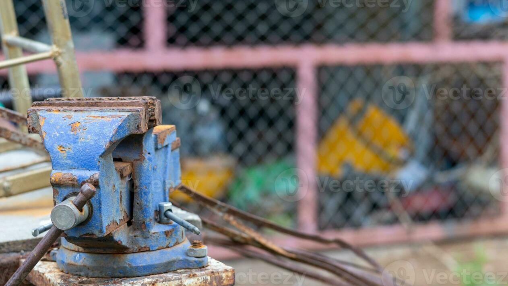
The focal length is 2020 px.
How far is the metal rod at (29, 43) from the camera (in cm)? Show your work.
Edges: (2, 37), (49, 51)
Real span ~ 6.5 cm
Span in pixels = sqrt((49 - 2)**2 + (51 - 37)**2) = 49 px
Depth = focal length * real span / span in pixels = 2020 * 6.5 / 49 = 268.0 cm
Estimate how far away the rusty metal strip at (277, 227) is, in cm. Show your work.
Edges: (178, 188), (374, 260)
Real span ~ 25.0 cm
Span in pixels = sqrt((374 - 178)**2 + (260 - 188)**2) = 209 px
Depth = focal length * real span / span in pixels = 2020 * 25.0 / 209 = 241.6 cm
